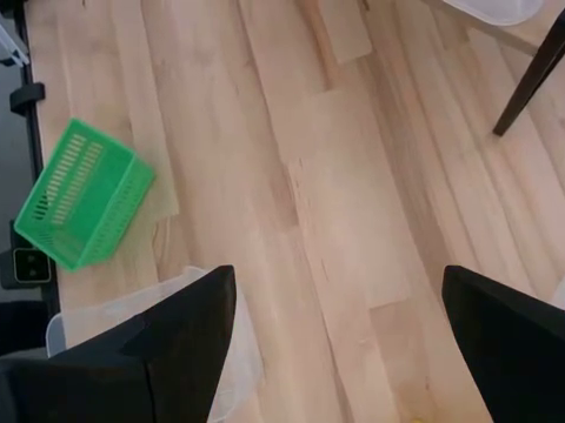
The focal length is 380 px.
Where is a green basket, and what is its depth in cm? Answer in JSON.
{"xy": [91, 188], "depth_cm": 49.9}
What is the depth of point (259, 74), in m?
0.461
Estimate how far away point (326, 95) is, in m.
0.434
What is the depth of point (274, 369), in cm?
40.2
